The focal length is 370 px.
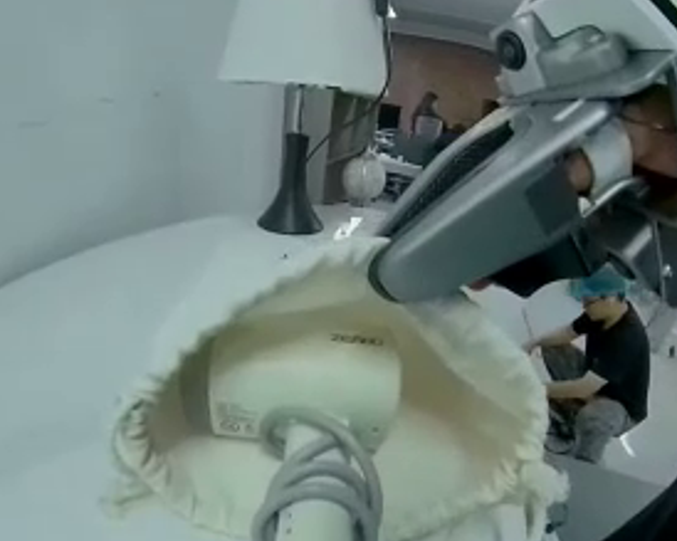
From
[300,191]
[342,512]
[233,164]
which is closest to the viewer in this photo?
[342,512]

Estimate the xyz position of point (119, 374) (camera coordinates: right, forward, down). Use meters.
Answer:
(-0.163, 0.243, 0.069)

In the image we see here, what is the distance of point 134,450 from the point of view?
0.138m

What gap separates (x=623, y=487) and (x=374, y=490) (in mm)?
1602

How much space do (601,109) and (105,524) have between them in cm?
27.7

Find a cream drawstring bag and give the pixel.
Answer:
(478, 443)

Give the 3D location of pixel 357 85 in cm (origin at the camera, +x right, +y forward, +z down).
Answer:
(2.2, 42.8, -20.9)

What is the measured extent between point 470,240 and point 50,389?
0.282 metres

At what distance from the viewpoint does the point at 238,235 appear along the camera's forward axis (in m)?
0.524

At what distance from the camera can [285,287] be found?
0.151 m

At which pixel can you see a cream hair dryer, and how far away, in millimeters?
[307,381], 171 millimeters

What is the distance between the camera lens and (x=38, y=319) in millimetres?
287

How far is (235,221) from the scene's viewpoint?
22.93 inches

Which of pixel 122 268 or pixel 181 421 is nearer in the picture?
pixel 181 421

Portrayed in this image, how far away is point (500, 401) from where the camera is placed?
0.166 m

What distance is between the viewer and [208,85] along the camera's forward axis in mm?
707

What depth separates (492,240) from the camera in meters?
0.131

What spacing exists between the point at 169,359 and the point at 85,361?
0.557ft

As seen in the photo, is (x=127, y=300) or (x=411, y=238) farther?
(x=127, y=300)
